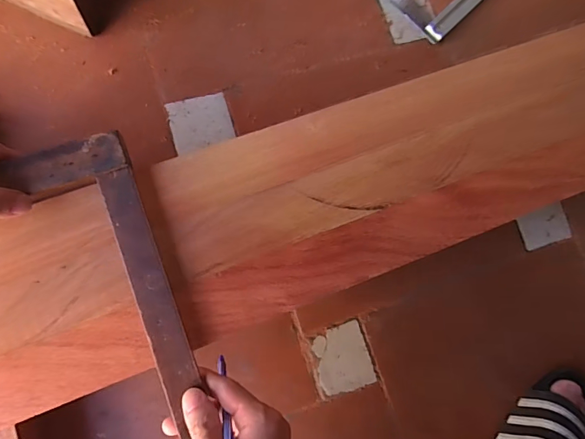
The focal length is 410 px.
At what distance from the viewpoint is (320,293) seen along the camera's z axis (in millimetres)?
374

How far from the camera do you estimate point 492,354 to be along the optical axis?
20.60 inches

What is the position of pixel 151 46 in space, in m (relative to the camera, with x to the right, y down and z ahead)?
(-0.169, -0.207, 0.470)

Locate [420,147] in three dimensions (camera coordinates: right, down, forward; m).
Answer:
(0.122, -0.070, 0.406)

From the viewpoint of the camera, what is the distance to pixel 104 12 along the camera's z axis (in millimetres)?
458

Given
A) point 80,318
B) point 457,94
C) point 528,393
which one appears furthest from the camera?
point 528,393

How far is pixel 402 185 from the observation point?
0.400 meters

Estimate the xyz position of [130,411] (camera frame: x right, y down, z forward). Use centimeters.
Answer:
(-17.2, 20.3, 42.5)

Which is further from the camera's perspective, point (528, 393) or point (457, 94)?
point (528, 393)

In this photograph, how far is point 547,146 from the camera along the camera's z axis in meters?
0.428

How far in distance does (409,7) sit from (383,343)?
0.426 metres

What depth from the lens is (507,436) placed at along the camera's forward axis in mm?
488

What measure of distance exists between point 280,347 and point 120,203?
24.2 cm

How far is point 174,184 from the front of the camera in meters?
0.357

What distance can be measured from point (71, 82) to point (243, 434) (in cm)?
40.8

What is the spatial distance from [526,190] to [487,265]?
0.140 metres

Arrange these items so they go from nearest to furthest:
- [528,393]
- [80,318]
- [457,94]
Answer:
1. [80,318]
2. [457,94]
3. [528,393]

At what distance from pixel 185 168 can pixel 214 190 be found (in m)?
0.032

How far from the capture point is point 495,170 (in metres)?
0.419

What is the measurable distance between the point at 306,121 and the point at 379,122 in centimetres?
7.3

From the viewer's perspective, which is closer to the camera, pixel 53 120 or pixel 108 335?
pixel 108 335

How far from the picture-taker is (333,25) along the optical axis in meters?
0.519

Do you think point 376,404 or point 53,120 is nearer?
point 53,120
